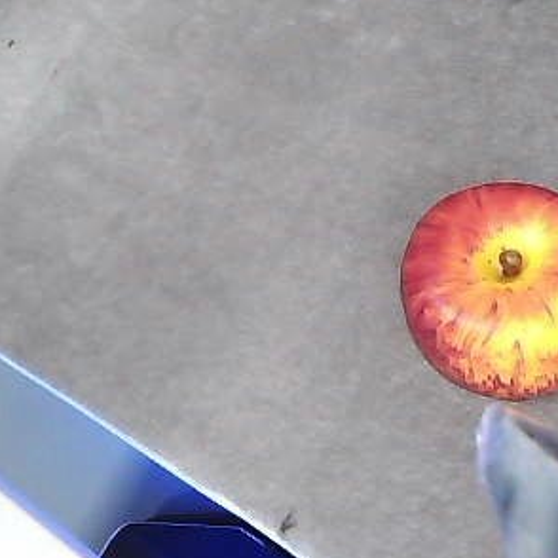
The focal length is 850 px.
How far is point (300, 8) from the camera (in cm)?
43.0
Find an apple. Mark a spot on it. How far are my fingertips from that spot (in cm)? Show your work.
Where the fingertips would meet: at (192, 429), depth ≈ 13.4 cm
Apple: at (509, 285), depth ≈ 27.6 cm
Ahead = object depth − fingertip depth = 27.6 − 13.4 = 14.2 cm
Right of the fingertips ≈ 10.2 cm
Down from the fingertips ≈ -1.9 cm
Total distance = √(ahead² + right² + down²) = √(14.2² + 10.2² + (-1.9)²) = 17.6 cm
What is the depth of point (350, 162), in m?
0.39
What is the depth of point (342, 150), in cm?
39.0
